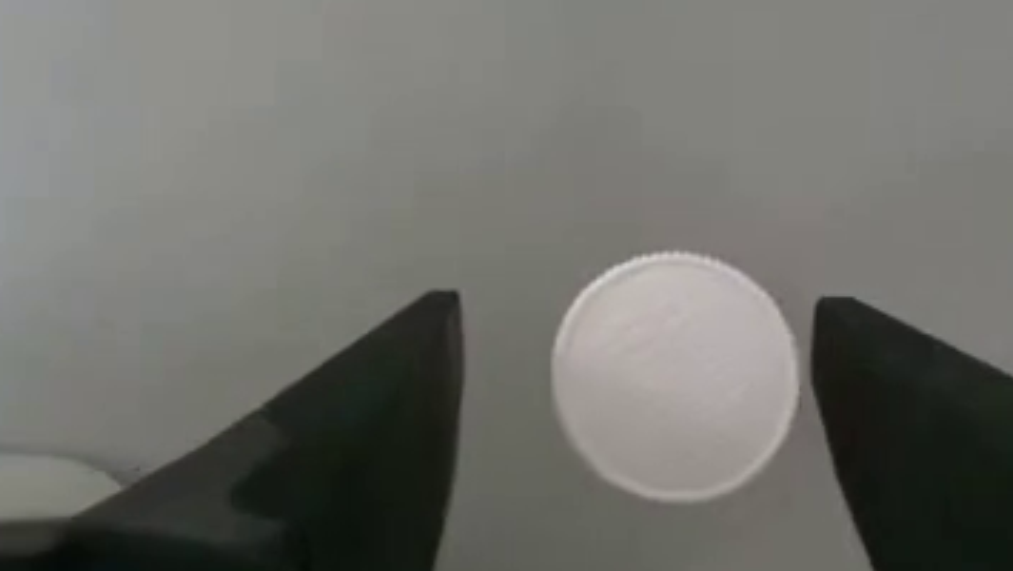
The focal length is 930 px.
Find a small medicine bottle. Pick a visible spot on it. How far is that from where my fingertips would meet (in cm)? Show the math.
Where the fingertips would meet: pixel (644, 333), depth ≈ 11.0 cm
Small medicine bottle: pixel (677, 375), depth ≈ 9.4 cm
Forward = object depth − fingertip depth = 9.4 − 11.0 = -1.6 cm
Right of the fingertips ≈ 0.2 cm
Down from the fingertips ≈ 0.2 cm
Straight-line distance = √(forward² + right² + down²) = √((-1.6)² + 0.2² + 0.2²) = 1.6 cm
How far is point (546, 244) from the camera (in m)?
0.160
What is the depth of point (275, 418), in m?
0.074
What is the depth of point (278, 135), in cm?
16.6
